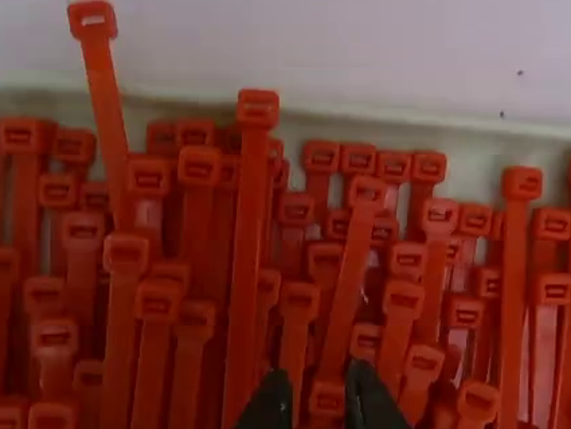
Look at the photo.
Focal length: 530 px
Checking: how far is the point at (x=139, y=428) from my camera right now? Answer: That's 12.1 cm.
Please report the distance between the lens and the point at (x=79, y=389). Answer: Roughly 12.3 cm.
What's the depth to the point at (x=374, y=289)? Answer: It's about 13.3 cm away.
